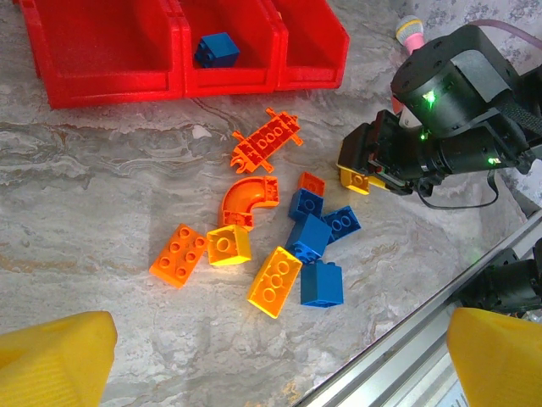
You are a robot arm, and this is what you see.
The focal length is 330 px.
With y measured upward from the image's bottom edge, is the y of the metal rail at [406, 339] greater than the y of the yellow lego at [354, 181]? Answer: no
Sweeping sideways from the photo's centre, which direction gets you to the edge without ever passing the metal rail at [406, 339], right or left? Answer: left
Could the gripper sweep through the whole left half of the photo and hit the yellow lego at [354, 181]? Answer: no
